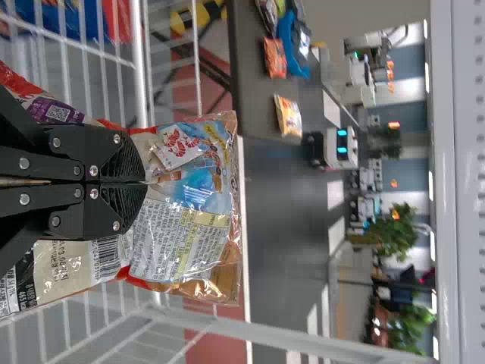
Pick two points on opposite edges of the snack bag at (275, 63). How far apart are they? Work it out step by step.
Actual span: about 15.8 cm
Edge pixels: (273, 39), (277, 77)
Span in the image = sqrt((277 - 273)^2 + (77 - 39)^2) = 38 px
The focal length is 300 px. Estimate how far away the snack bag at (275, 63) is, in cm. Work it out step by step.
Depth = focal length * actual span / span in the image = 300 * 15.8 / 38 = 124.7 cm
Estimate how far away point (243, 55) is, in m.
1.111
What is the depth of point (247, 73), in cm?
112.8
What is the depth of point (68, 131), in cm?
11.4
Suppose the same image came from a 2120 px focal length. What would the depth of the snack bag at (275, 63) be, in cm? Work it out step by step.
Depth = focal length * actual span / span in the image = 2120 * 15.8 / 38 = 881.5 cm
